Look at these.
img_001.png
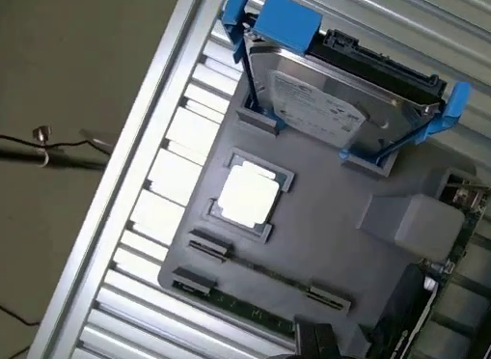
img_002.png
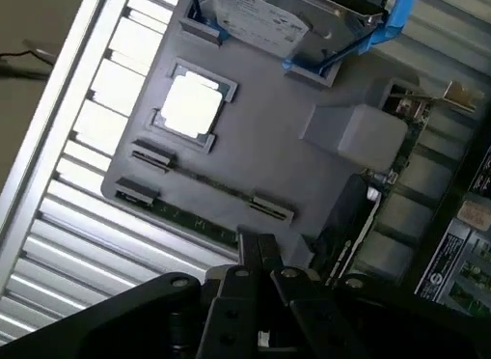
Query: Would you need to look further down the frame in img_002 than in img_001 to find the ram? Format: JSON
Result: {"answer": "no"}
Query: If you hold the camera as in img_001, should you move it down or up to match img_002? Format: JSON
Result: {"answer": "down"}
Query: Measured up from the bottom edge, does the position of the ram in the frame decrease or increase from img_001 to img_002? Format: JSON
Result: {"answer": "increase"}
